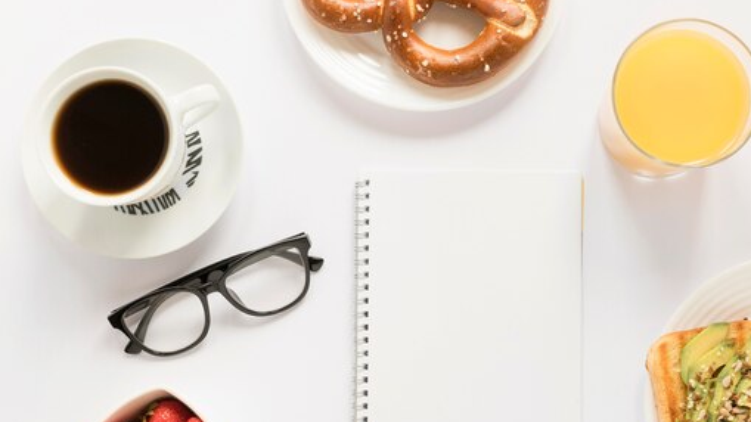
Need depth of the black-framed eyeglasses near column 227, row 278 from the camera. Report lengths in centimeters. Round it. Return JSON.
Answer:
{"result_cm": 89}
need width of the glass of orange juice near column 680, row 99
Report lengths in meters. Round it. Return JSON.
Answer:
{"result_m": 0.09}
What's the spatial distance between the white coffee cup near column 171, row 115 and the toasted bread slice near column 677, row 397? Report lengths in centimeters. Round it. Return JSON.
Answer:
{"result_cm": 37}
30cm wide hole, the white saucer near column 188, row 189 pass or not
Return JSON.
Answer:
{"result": true}
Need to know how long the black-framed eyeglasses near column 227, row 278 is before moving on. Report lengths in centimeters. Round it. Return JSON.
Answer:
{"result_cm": 14}
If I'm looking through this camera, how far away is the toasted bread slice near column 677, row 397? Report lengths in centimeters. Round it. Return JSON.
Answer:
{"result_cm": 87}
